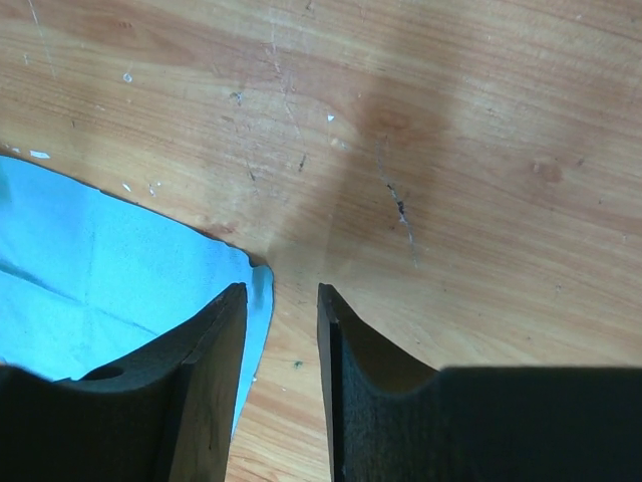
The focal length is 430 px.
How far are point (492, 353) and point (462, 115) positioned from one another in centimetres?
8.6

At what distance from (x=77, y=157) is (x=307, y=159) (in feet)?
0.293

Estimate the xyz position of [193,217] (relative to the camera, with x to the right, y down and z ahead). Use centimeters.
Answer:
(-4.8, -0.9, 15.8)

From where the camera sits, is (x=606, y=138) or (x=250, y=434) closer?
(x=606, y=138)

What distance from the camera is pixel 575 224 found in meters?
0.131

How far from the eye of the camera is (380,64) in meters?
0.121

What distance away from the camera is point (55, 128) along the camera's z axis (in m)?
0.153

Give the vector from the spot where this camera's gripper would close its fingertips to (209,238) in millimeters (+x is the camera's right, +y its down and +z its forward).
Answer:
(-28, -20, 12)

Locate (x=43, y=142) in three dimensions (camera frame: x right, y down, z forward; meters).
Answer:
(-0.105, -0.038, 0.157)

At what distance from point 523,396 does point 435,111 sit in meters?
0.105

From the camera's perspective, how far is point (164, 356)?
0.082 metres

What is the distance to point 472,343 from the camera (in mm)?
158

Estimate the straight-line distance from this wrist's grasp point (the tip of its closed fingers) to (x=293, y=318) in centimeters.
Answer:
2.4

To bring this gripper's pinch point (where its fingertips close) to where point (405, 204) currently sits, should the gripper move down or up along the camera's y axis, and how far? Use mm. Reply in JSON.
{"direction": "up", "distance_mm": 30}

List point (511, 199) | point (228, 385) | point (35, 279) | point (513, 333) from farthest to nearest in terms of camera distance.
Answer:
point (35, 279) > point (513, 333) > point (511, 199) > point (228, 385)

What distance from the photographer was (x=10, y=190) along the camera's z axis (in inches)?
6.75

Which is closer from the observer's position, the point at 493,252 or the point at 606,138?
the point at 606,138

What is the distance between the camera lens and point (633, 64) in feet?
0.360

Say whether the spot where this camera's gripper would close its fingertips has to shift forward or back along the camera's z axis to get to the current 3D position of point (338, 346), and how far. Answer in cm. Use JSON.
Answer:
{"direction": "back", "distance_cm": 5.7}

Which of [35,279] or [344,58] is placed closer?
[344,58]

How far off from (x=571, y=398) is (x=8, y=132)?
0.640 ft

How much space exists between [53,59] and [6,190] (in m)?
0.065

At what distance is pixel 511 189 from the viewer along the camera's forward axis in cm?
13.0

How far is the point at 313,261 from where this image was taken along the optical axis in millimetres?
156

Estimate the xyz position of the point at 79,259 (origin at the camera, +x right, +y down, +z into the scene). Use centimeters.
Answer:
(-10.4, 0.8, 18.0)

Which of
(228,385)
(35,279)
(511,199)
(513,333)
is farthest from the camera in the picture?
(35,279)

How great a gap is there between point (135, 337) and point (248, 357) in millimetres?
55
